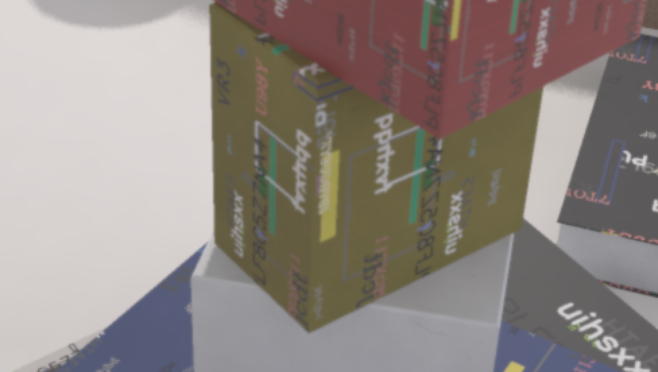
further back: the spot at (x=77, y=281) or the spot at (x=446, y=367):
the spot at (x=77, y=281)
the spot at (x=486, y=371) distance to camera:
334 mm
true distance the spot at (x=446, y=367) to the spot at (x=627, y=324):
134 mm
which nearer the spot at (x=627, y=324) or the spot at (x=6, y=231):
the spot at (x=627, y=324)
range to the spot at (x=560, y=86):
688 mm
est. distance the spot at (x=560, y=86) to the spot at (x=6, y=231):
303 mm
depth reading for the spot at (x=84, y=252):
562 mm
